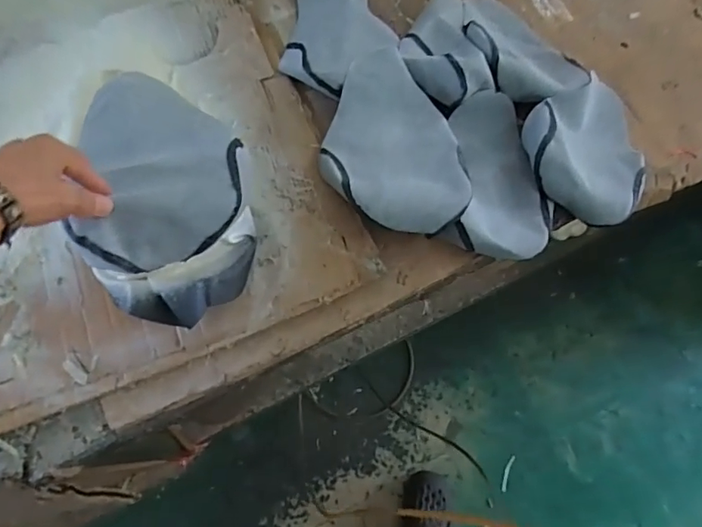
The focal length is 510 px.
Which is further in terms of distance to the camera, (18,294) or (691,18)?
(691,18)

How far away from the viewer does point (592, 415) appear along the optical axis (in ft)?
4.662

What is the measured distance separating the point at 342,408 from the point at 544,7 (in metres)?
1.052

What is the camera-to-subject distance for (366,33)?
2.642 ft

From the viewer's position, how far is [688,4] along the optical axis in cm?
104.4

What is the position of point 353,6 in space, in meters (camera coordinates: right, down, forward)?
(0.004, -0.414, 0.829)

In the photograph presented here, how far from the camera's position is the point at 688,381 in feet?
4.829

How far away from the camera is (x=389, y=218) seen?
0.679 meters

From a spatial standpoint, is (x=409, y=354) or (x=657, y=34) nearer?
(x=657, y=34)

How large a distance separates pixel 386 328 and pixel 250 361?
678mm

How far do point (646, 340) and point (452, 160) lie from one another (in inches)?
45.30

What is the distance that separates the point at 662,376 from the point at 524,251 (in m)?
1.050

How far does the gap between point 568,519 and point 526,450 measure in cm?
18.7

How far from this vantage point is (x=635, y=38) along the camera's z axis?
0.983 m

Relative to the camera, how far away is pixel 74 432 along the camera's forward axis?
66.9 centimetres

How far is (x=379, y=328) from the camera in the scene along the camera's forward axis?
1327mm

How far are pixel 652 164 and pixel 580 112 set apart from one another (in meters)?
0.159

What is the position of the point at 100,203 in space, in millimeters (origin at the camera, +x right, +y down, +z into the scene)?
(-238, -57, 489)

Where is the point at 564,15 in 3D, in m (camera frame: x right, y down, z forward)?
(0.419, -0.486, 1.010)

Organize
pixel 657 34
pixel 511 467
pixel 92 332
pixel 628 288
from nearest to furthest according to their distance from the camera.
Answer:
pixel 92 332
pixel 657 34
pixel 511 467
pixel 628 288

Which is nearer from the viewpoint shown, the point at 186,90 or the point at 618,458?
the point at 186,90

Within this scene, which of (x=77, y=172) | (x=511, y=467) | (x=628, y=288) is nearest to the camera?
(x=77, y=172)

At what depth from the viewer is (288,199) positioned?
2.402ft
